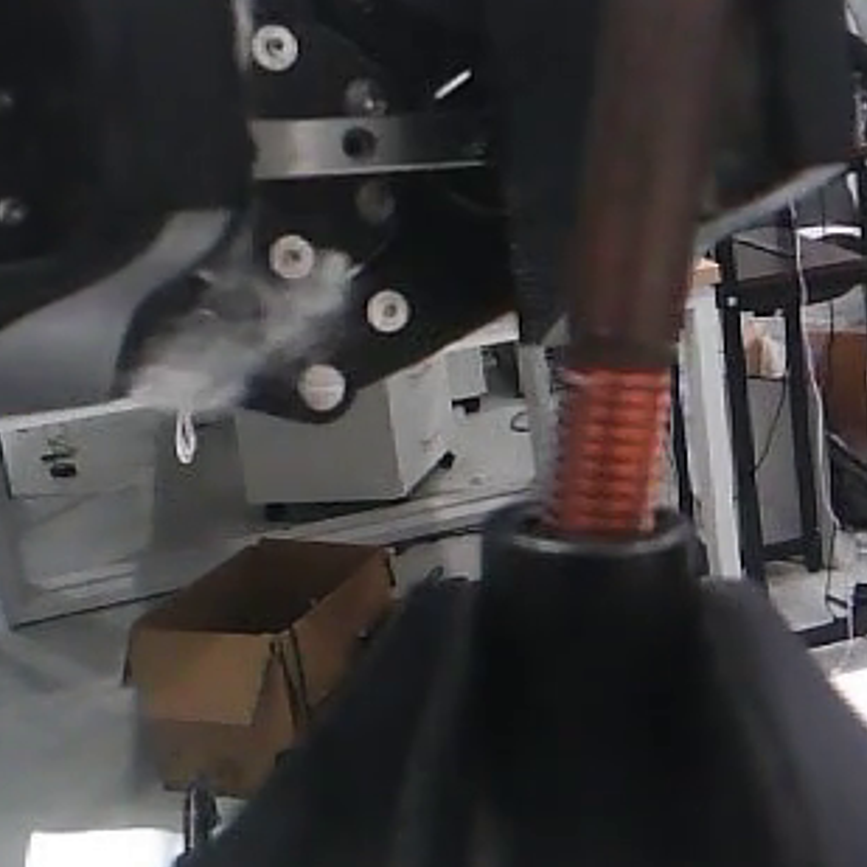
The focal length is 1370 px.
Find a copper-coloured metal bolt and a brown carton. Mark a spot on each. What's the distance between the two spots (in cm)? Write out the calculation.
Copper-coloured metal bolt: pixel (649, 169), depth ≈ 10.2 cm
Brown carton: pixel (262, 649), depth ≈ 194.7 cm
Gap in the image plane ≈ 67.5 cm
Depth gap = 194.7 - 10.2 = 184.5 cm
Total distance = √(gap in the image plane² + depth gap²) = √(67.5² + 184.5²) = 196.5 cm
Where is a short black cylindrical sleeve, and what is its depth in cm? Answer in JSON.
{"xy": [585, 733], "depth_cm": 10.5}
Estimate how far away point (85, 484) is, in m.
3.52
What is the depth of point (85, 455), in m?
3.55
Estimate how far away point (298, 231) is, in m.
0.19
